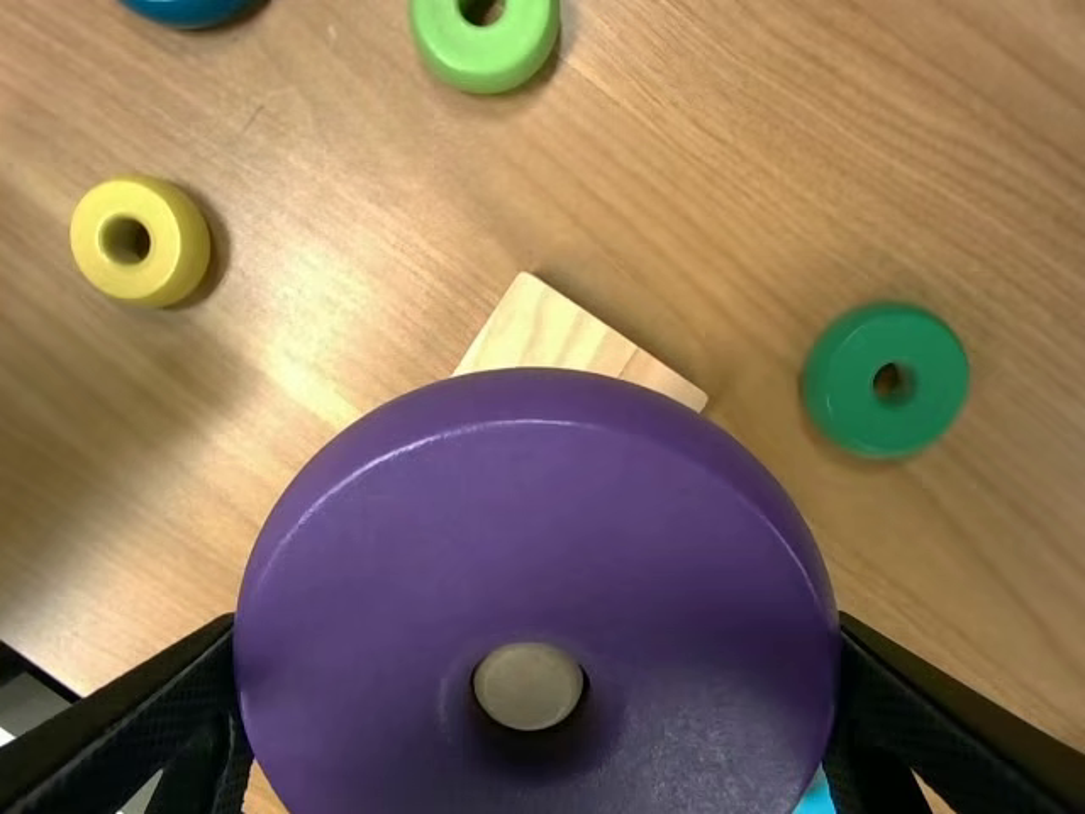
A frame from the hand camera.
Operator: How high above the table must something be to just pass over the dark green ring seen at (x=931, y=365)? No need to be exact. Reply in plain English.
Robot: The top of the dark green ring seen at (x=931, y=365) is 2 cm above the table.
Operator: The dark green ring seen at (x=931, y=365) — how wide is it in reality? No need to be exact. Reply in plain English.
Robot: For the dark green ring seen at (x=931, y=365), the width is 6 cm.
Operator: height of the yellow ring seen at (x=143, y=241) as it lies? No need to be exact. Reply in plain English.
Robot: The yellow ring seen at (x=143, y=241) rises 2 cm from the table.
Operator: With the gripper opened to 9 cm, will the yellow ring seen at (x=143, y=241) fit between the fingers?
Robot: Yes
